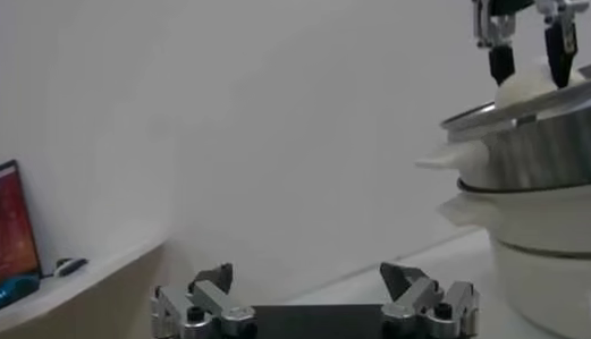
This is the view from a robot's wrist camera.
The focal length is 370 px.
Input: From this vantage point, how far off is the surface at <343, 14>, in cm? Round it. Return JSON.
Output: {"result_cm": 69}
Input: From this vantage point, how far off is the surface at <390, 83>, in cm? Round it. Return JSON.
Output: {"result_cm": 69}
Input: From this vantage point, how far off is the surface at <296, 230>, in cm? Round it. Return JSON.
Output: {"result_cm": 71}
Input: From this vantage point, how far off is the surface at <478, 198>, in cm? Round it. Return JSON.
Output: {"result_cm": 36}
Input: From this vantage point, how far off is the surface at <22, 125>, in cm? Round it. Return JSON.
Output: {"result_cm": 73}
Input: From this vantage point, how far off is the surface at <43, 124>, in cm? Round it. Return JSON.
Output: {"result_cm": 72}
